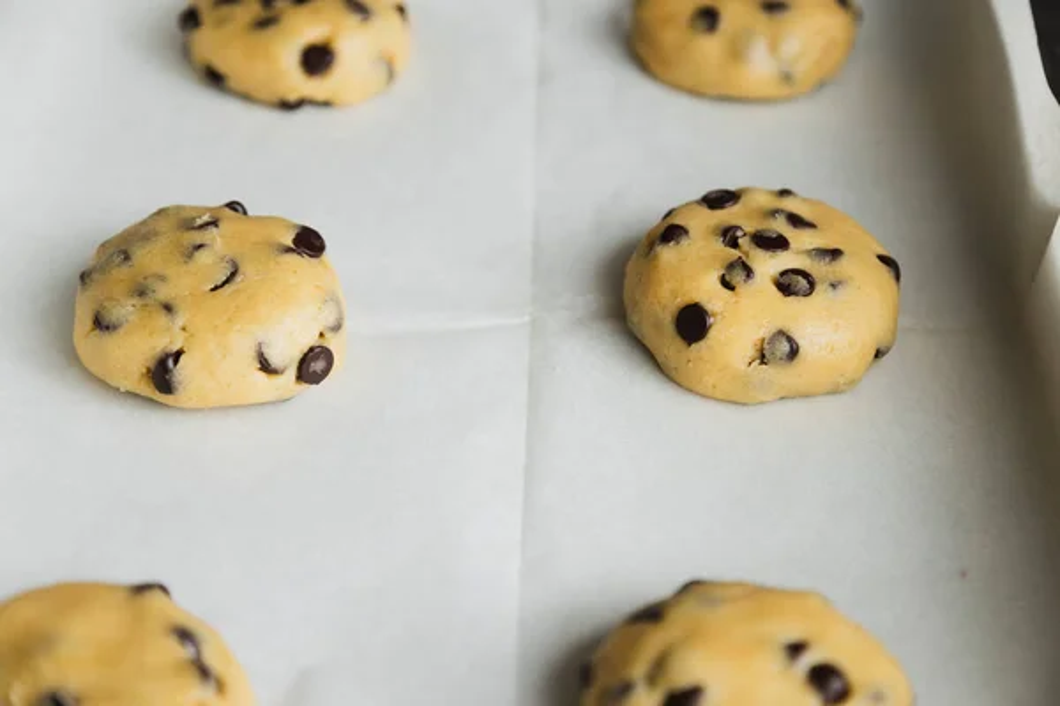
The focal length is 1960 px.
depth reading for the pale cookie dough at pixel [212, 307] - 39.6 cm
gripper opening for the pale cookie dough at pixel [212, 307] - 5.4 cm
